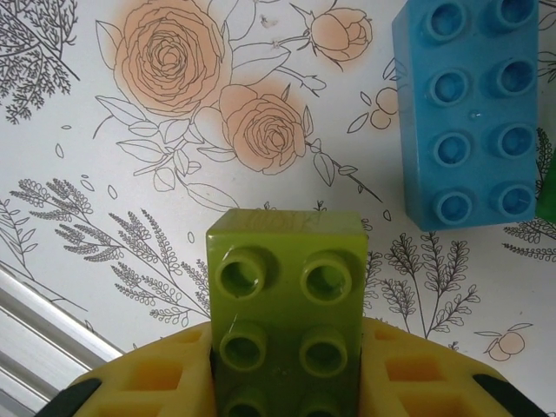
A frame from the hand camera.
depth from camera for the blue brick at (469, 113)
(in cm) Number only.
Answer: 8.9
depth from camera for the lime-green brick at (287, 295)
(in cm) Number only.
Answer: 7.0
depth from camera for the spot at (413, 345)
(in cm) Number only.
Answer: 7.4
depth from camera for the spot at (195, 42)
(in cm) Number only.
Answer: 11.2
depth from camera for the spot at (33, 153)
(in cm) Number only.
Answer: 12.9
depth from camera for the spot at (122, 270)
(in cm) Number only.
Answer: 13.7
